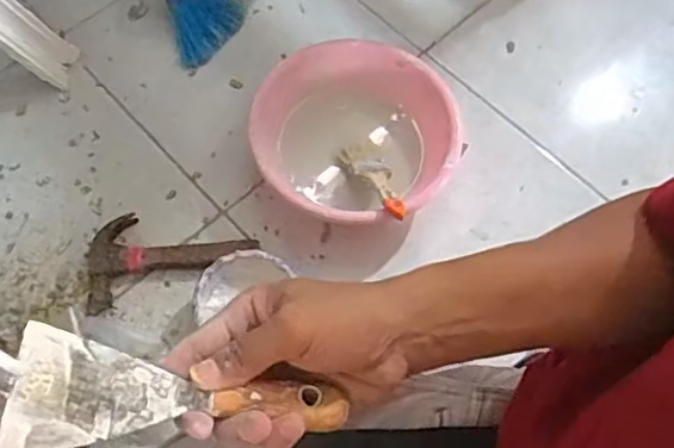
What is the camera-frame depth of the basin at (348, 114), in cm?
91.2
